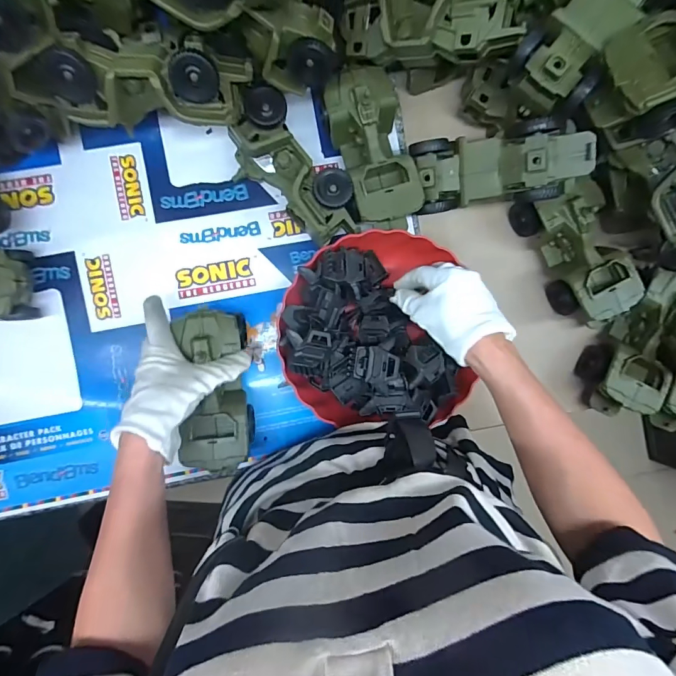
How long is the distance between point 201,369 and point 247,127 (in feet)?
0.893

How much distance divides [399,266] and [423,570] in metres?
0.368

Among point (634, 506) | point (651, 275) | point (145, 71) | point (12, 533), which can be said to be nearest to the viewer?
point (634, 506)

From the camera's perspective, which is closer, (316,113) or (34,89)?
(34,89)

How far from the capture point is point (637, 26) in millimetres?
362

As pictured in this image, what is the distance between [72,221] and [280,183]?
264 mm

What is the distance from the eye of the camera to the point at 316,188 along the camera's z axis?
1.468ft

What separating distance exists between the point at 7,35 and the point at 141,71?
0.328 ft

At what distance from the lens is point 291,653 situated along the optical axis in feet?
0.577

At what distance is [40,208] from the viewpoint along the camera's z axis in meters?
0.503

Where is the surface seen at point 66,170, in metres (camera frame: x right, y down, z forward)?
(-0.333, -0.205, 0.503)

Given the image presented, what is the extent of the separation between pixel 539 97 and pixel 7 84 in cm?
50.9

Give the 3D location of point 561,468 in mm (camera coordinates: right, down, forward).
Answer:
(187, 109, 342)

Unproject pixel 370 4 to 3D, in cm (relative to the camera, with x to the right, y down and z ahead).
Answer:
(3.3, -34.4, 42.3)

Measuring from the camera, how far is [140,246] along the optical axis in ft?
1.674

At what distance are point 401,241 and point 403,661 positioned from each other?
0.409 meters

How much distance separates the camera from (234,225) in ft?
1.705

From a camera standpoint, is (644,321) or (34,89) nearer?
(34,89)

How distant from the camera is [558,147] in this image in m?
0.423

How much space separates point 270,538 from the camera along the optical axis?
28.0cm

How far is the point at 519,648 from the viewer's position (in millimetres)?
164

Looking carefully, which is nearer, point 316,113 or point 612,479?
point 612,479

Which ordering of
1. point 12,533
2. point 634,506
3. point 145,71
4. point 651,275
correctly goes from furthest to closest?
1. point 12,533
2. point 651,275
3. point 145,71
4. point 634,506
